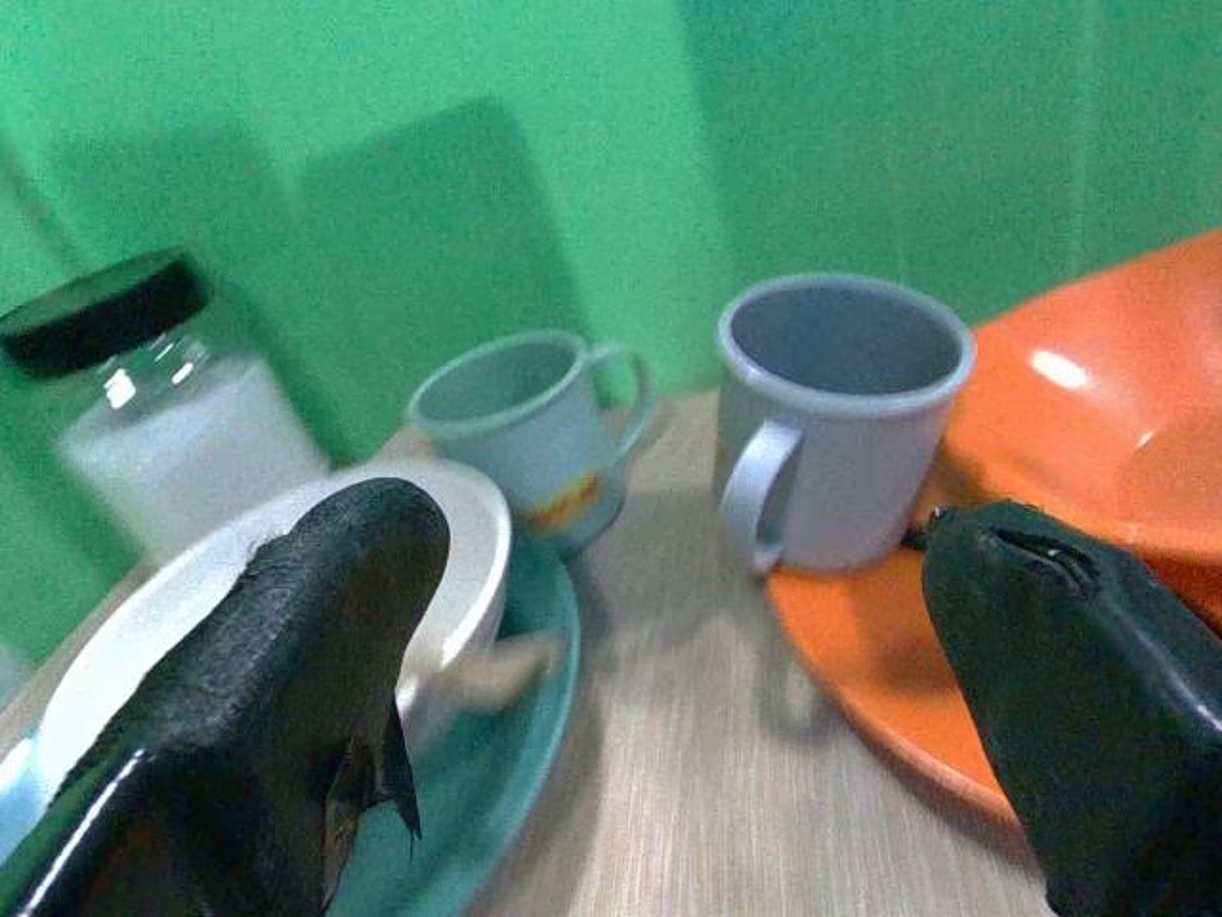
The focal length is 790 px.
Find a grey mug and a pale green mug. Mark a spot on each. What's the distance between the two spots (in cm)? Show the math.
Grey mug: at (842, 409), depth ≈ 22.4 cm
Pale green mug: at (545, 428), depth ≈ 31.8 cm
Difference in the image plane ≈ 9.4 cm
Depth difference = 31.8 - 22.4 = 9.4 cm
Distance = √(difference in the image plane² + depth difference²) = √(9.4² + 9.4²) = 13.3 cm
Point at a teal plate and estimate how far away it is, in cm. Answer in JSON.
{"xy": [506, 765], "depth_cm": 23.9}
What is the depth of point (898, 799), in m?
0.221
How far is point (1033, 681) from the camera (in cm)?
8.0
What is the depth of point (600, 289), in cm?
40.2
